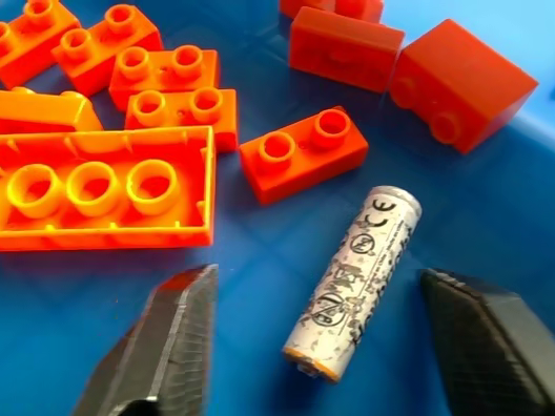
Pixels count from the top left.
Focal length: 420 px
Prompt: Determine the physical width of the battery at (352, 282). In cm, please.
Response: ~1.3 centimeters

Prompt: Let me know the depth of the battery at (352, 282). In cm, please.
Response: ~9.3 centimeters

